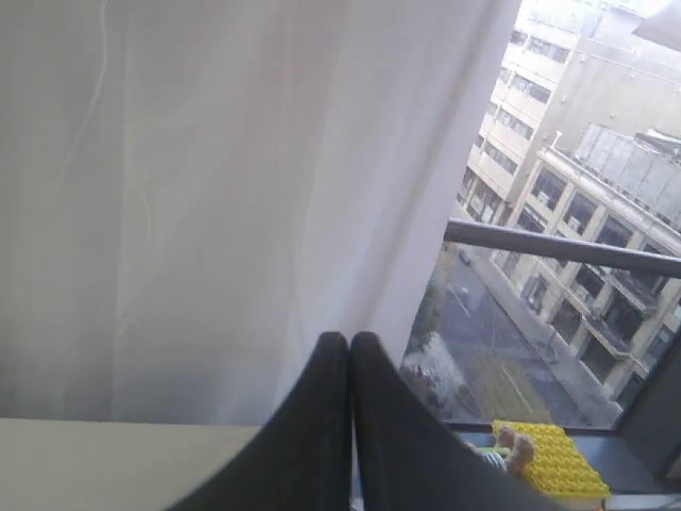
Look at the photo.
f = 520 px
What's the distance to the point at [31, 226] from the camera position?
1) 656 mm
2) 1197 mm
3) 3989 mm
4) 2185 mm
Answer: 1) 656 mm
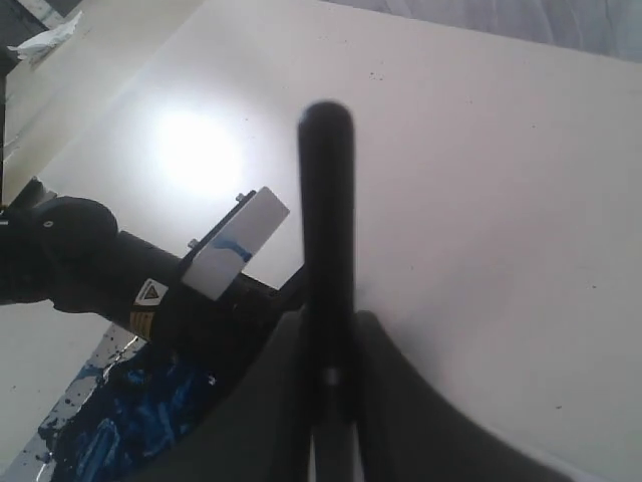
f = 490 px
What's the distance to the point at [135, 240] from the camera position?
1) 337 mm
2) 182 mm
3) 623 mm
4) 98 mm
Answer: 1) 337 mm
